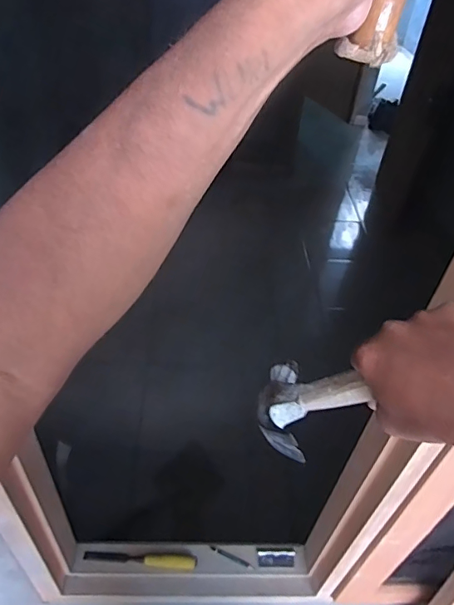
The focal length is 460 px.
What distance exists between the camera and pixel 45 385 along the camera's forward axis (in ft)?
0.92

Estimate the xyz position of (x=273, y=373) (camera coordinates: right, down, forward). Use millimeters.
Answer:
(46, 70, 460)

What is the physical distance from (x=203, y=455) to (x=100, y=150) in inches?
76.42

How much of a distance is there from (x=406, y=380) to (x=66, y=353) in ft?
0.75

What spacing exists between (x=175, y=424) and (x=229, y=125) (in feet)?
6.43

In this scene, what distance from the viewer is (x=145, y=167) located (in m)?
0.24

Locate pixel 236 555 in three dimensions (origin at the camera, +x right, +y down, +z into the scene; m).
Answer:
(0.020, 0.546, 1.001)

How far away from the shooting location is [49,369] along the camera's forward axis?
0.910ft

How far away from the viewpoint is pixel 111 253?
0.835 feet

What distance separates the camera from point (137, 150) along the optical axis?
233 mm

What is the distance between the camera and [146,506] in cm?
195.7

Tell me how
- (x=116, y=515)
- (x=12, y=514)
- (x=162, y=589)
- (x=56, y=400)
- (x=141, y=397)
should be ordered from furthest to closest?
(x=141, y=397) → (x=116, y=515) → (x=56, y=400) → (x=162, y=589) → (x=12, y=514)

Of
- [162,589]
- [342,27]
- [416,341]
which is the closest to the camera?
[342,27]

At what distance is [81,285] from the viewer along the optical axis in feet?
0.84

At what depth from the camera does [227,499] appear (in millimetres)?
1943

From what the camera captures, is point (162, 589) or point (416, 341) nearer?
point (416, 341)

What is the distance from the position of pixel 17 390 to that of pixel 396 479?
52.8 cm

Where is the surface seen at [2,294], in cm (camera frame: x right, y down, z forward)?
(-11.8, -0.4, 24.3)

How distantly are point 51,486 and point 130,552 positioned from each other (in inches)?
13.27

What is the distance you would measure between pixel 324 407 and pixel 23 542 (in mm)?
610

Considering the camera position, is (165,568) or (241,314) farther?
(241,314)

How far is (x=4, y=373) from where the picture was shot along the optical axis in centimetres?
26.1

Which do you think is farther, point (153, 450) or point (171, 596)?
point (153, 450)
